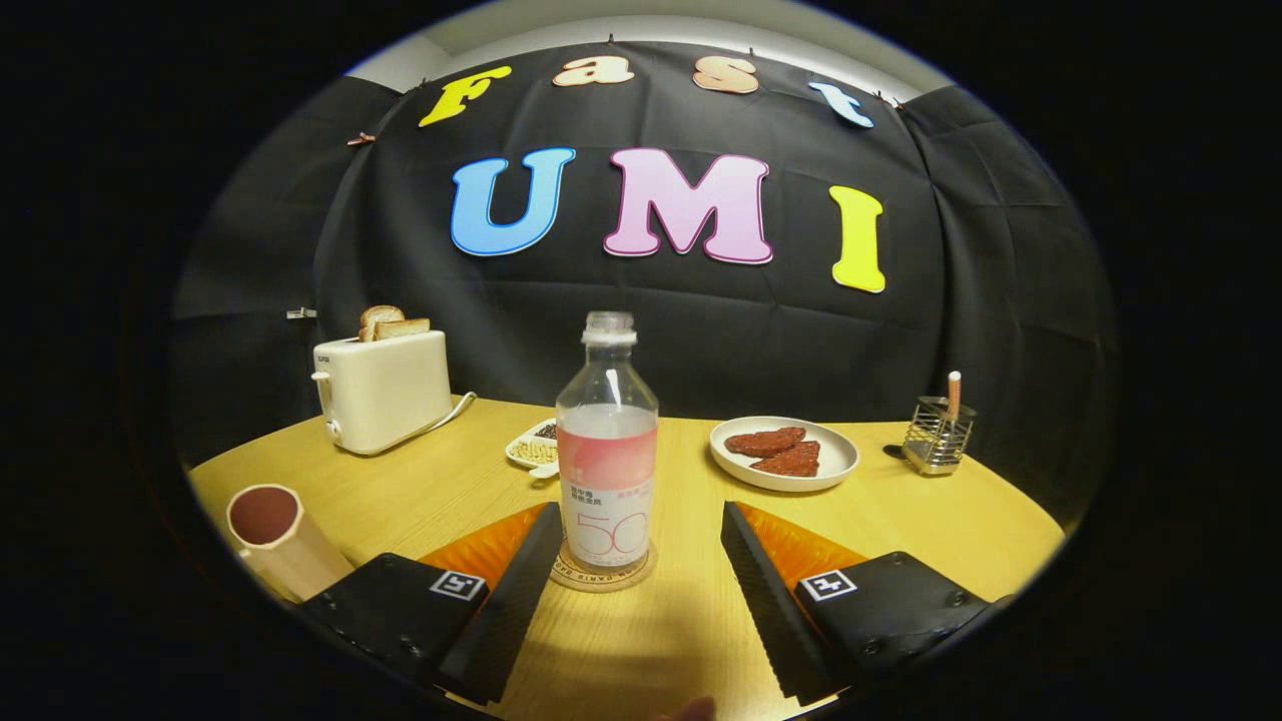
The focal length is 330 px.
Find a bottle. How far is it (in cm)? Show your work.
Pixel: (607, 407)
Edges: (558, 442), (656, 442)
Apparent size = 656 - 558 = 98 px
True size ≈ 4.9 cm
Distance from the camera = focal length · true size / apparent size = 330 · 4.9 / 98 = 16.5 cm
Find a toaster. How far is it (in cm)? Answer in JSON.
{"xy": [381, 379], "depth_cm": 31.7}
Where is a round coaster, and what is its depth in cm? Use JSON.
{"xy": [572, 577], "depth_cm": 16.4}
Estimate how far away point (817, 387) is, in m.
0.644
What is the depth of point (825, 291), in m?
0.597
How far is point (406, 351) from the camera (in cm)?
36.4
